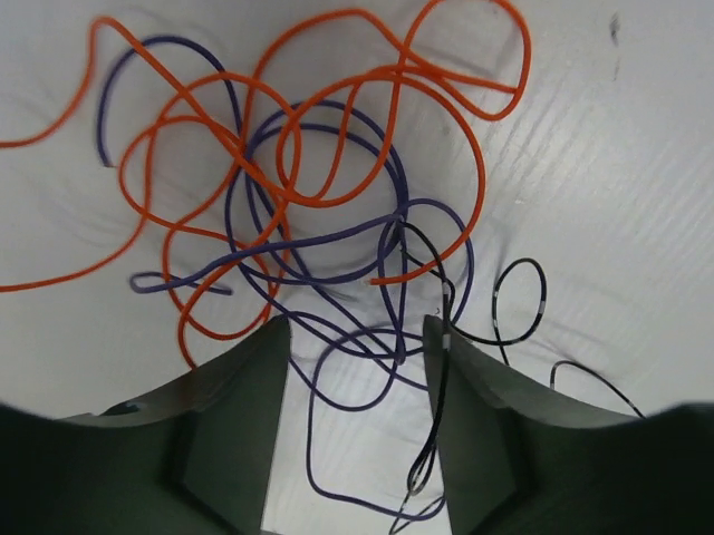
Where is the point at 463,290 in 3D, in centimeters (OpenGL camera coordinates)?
(4.2, -0.4, -15.4)

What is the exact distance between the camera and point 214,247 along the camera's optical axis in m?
0.150

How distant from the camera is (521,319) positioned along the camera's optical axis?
16.0 centimetres

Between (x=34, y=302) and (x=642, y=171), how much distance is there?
21.9cm

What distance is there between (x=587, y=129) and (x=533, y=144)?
1.6 centimetres

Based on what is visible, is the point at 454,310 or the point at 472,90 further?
the point at 454,310

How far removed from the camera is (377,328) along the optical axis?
16.6 cm

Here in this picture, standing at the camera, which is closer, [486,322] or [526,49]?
[526,49]

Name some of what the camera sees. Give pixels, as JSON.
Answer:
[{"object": "tangled cables", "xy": [288, 192]}]

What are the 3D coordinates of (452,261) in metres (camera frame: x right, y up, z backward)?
(0.036, 0.006, -0.149)

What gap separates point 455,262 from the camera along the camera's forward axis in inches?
5.88

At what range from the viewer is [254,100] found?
123 millimetres

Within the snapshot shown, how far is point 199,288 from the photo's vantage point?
0.152 metres

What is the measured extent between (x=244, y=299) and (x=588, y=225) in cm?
12.2

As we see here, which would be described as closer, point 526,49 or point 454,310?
point 526,49

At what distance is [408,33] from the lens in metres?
0.112

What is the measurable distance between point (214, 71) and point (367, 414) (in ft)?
0.475

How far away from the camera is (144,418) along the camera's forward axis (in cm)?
6.4
